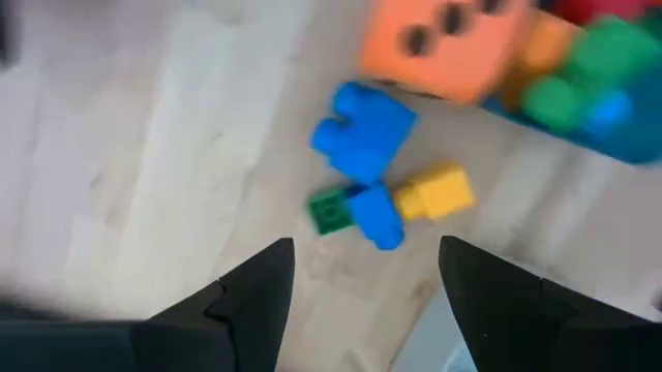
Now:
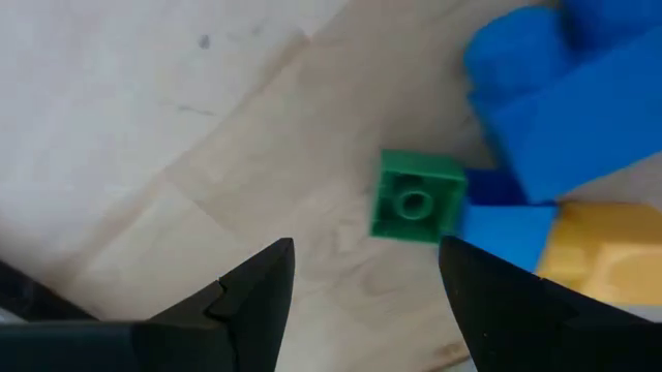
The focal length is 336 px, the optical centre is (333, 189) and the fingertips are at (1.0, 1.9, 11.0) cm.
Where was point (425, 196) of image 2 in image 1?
[334, 207]
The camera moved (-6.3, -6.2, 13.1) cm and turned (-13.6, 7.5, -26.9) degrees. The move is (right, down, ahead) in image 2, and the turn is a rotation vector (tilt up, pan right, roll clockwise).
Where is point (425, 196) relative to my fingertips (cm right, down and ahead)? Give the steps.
Match in image 1: (334, 207)
Lens distortion: small
Without the rotation = (334, 207) rotated by (13.6, -7.5, 26.9) degrees = (301, 117)
Parallax in x = 301 - 425 = -124 px
Pixels from centre = 301 - 333 = -32 px
Depth = (focal length * move right - pixels from centre * move ahead) / parallax = (336 * (-6.3) - (-32) * 13.1) / (-124) = (-2116.8 - (-419.2)) / (-124) = -1697.6 / (-124) = 13.7 cm
Right of the camera = (x - centre x) * depth / focal length = (425 - 333) * 13.7 / 336 = 3.8 cm
Down from the camera = (y - centre y) * depth / focal length = (196 - 189) * 13.7 / 336 = 0.3 cm
From the fingertips = (right, down, depth) - fingertips = (3.8, 0.3, 13.7) - (1.0, 1.9, 11.0) = (2.8, -1.6, 2.7) cm
Would closing now pinch that exact spot? no
